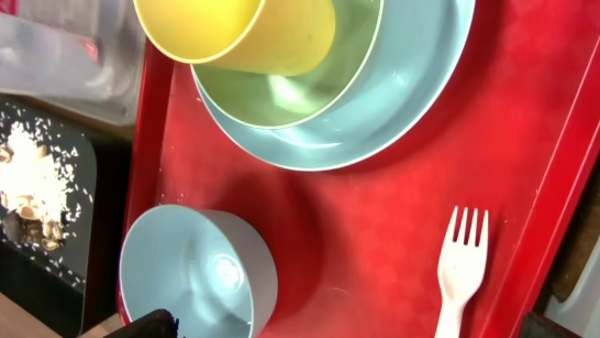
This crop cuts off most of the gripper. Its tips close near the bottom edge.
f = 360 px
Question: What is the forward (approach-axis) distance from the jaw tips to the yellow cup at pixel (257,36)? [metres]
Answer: 0.088

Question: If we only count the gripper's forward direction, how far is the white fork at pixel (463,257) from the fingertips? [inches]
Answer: 3.9

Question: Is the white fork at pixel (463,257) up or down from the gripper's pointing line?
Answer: down

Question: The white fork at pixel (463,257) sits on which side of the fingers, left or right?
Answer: right

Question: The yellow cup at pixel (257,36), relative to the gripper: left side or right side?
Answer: left

